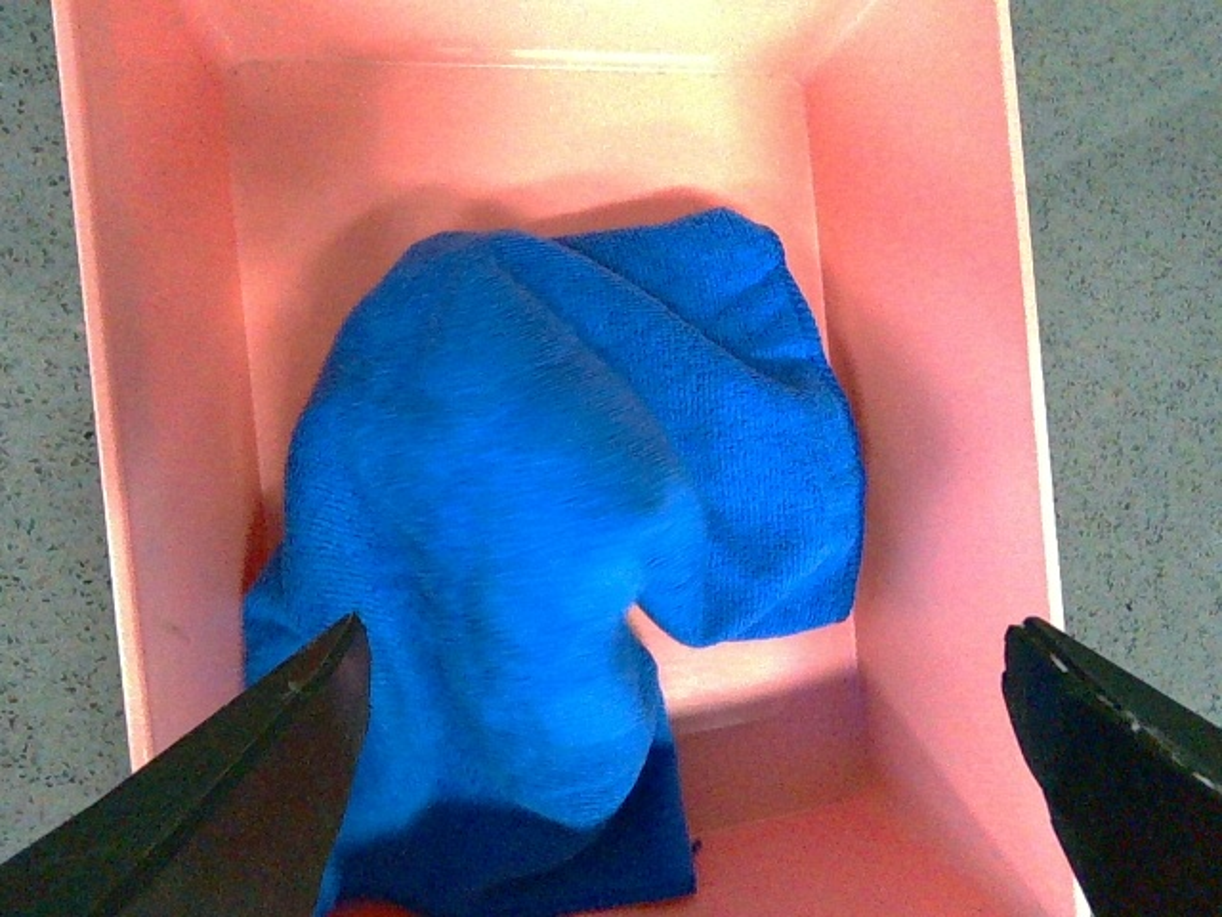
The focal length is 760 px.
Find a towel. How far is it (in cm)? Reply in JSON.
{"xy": [554, 434], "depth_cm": 20.5}
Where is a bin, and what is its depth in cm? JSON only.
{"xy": [264, 148], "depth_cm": 26.0}
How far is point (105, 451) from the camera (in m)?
0.156
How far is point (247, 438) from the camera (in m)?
0.250
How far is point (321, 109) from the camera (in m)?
0.263
